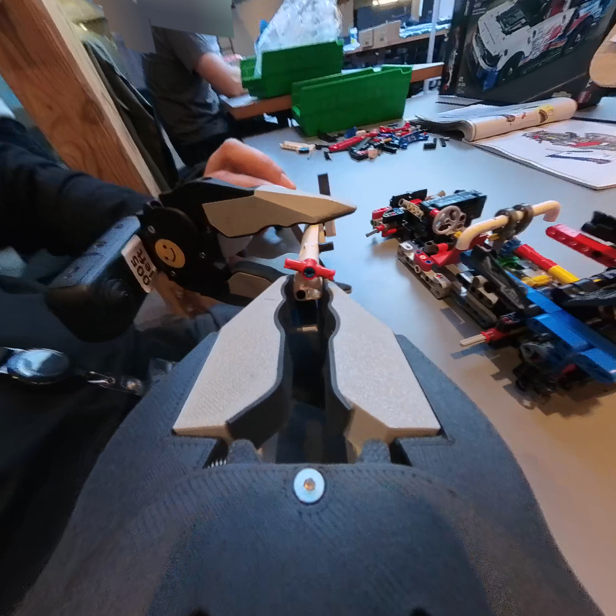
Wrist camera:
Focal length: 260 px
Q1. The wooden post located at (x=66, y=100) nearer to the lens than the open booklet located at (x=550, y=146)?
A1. No.

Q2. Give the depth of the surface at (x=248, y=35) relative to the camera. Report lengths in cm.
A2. 472.3

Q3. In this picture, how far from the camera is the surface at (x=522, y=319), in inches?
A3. 5.7

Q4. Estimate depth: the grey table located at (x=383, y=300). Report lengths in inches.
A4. 8.9

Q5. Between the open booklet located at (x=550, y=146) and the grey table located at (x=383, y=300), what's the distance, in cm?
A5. 42.8

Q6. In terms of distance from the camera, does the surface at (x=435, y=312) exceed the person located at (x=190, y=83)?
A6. No.

